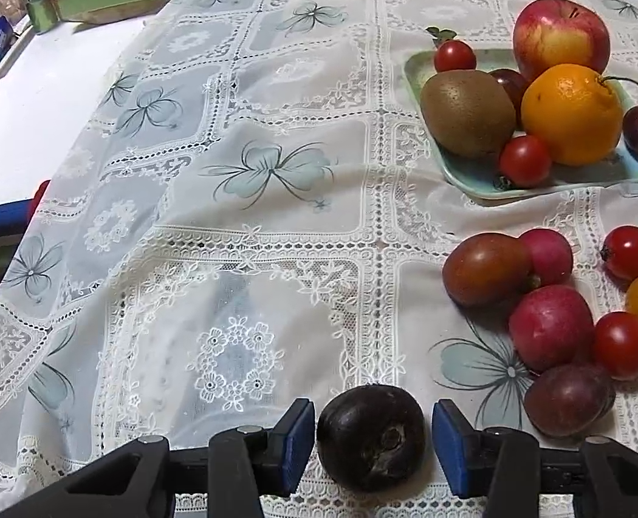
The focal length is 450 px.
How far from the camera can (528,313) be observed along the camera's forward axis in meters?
0.192

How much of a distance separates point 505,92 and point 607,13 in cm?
36.1

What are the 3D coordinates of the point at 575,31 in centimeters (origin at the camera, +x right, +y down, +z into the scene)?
(17.2, -16.7, 25.2)

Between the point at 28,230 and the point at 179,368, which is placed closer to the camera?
the point at 179,368

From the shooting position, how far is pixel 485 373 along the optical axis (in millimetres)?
194

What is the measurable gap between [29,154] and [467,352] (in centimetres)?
58.5

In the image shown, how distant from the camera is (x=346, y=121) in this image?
298 mm

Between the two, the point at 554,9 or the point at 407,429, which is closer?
the point at 407,429

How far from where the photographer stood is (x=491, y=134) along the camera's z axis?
251 mm

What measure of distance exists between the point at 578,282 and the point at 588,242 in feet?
0.104

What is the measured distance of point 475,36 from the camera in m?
0.364

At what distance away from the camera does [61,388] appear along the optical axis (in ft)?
0.696

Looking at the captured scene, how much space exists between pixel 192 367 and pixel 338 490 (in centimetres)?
8.9

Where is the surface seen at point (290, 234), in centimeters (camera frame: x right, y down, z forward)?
(-1.5, -1.3, 24.1)

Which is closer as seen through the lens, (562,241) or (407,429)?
(407,429)

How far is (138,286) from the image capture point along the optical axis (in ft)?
0.754

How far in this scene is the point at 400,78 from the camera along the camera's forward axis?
0.317 meters

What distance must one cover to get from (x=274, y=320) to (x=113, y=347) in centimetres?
8.8

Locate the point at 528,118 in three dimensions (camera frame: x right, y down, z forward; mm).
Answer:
(130, -93, 257)

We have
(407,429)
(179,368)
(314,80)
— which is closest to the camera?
(407,429)

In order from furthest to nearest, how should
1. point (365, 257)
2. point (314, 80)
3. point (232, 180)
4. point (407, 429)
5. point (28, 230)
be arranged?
point (28, 230) → point (314, 80) → point (232, 180) → point (365, 257) → point (407, 429)

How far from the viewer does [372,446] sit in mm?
155
